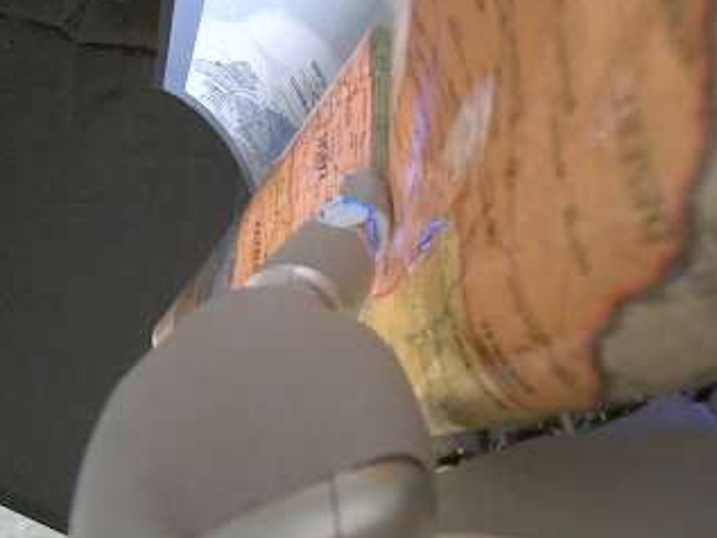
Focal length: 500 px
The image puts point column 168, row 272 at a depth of 33 inches.
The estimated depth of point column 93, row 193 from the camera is 34 inches.
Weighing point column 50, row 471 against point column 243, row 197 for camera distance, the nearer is point column 243, row 197.
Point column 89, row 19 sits 33 inches from the camera.
